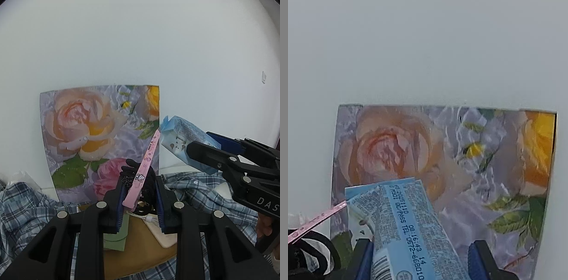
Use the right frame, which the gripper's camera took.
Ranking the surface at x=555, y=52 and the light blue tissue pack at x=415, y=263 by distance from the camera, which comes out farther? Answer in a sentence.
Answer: Checking the surface at x=555, y=52 against the light blue tissue pack at x=415, y=263, the farther from the camera turns out to be the surface at x=555, y=52.
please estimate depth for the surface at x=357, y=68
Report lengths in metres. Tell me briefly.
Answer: The surface at x=357, y=68 is at a depth of 0.395 metres.
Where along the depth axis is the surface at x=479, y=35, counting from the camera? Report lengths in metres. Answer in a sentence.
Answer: The image puts the surface at x=479, y=35 at a depth of 0.324 metres.
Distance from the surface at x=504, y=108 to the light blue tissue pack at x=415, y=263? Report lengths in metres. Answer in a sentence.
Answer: The surface at x=504, y=108 lies at a distance from the light blue tissue pack at x=415, y=263 of about 0.260 metres.
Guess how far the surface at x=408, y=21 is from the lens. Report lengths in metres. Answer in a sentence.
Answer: In camera coordinates, the surface at x=408, y=21 has a depth of 0.354 metres.
